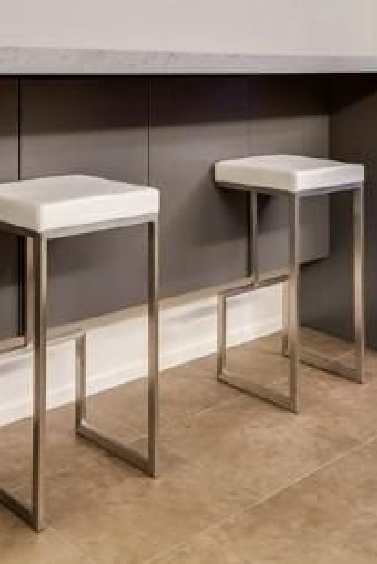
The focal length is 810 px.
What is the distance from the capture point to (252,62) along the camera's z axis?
226 centimetres

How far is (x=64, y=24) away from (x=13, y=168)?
1.79 ft

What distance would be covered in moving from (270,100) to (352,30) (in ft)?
2.80

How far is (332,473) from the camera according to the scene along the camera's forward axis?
7.38 feet

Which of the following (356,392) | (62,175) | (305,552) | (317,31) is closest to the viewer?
(305,552)

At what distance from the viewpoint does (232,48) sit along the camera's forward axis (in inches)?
116

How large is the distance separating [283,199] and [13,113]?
3.88ft

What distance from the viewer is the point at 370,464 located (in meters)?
2.30

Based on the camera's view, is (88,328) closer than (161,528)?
No

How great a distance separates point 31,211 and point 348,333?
1.74 m

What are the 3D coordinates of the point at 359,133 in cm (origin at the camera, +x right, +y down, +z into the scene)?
(65, -57, 303)

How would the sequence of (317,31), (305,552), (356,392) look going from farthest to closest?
1. (317,31)
2. (356,392)
3. (305,552)

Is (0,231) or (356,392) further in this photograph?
(356,392)

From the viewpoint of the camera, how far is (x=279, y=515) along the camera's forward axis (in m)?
2.06

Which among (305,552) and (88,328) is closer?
(305,552)

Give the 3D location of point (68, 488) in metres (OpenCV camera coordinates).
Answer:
(-0.30, 0.51, 2.19)

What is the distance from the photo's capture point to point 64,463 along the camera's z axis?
232cm

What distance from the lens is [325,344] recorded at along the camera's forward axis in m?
3.20

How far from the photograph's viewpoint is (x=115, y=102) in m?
2.40

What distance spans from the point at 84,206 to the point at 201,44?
1.20m

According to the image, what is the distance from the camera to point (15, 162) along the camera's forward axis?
219cm

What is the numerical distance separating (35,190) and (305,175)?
0.90m

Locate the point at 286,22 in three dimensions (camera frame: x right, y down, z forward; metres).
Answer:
(0.40, -1.05, 3.15)
